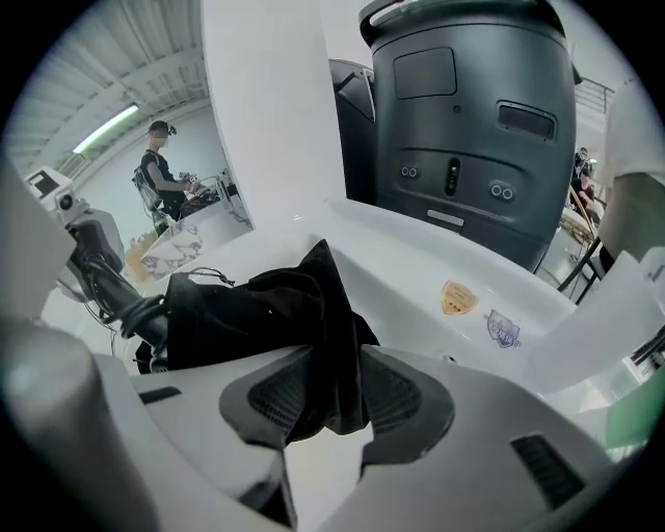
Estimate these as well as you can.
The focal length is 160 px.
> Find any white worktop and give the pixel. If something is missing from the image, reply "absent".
416,265
